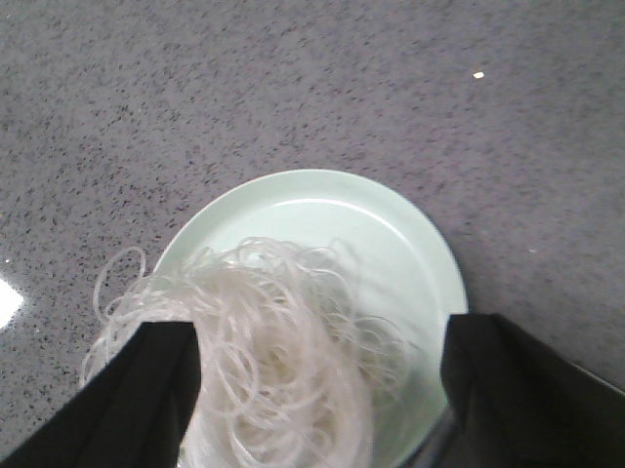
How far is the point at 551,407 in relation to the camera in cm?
7.7

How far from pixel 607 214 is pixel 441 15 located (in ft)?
0.596

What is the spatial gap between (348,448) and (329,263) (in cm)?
10.5

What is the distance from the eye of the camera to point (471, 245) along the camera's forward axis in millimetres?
287

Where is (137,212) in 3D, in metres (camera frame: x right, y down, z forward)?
(-0.116, -0.007, 0.324)

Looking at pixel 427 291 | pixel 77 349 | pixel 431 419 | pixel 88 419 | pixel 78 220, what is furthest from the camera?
pixel 78 220

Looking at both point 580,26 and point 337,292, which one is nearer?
point 337,292

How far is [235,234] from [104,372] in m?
0.220

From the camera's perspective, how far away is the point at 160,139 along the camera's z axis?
0.344 metres

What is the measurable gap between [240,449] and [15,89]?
1.092ft

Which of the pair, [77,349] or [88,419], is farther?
[77,349]

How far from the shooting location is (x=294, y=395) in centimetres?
20.9

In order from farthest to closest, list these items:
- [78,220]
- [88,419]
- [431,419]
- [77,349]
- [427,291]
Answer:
[78,220] → [77,349] → [427,291] → [431,419] → [88,419]

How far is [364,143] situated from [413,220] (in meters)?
0.071

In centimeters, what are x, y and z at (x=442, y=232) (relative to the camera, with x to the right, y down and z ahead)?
(8.1, 0.6, 29.2)

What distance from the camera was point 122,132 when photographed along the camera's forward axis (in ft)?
1.152

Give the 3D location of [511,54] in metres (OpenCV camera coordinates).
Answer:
(0.141, -0.118, 0.338)

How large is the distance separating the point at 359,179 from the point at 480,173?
0.078 meters

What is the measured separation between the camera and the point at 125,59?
377mm

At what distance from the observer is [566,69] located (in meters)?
0.329

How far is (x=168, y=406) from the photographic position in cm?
8.3

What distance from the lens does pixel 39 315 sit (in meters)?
0.306

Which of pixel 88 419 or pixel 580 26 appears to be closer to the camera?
pixel 88 419
